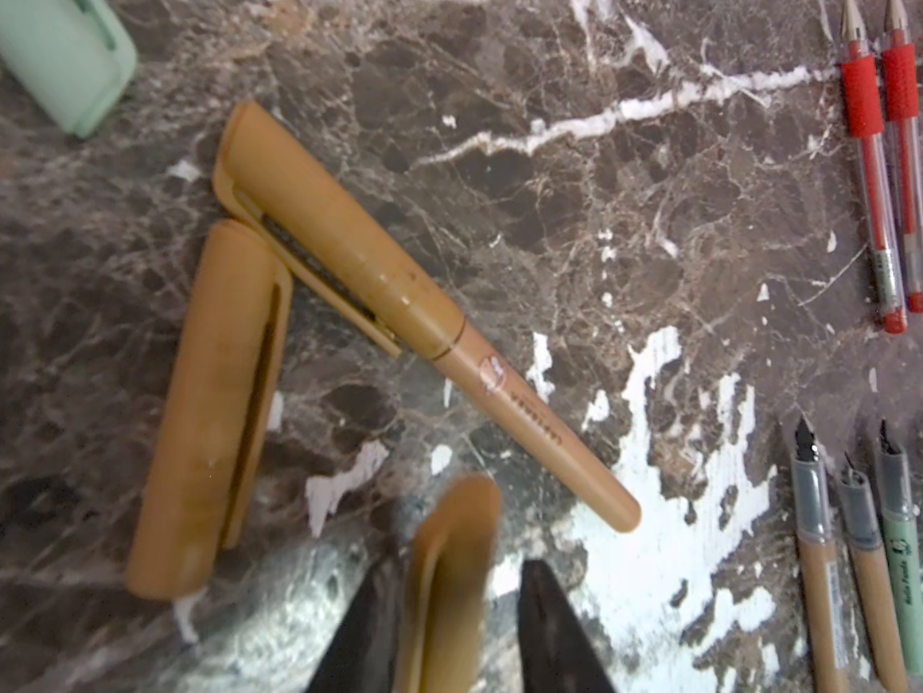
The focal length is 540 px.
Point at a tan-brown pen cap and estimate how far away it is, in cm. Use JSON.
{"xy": [224, 373], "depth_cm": 9.1}
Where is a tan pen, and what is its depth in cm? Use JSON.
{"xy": [278, 190], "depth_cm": 9.5}
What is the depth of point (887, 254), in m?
0.230
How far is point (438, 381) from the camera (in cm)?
12.5
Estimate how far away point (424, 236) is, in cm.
12.2
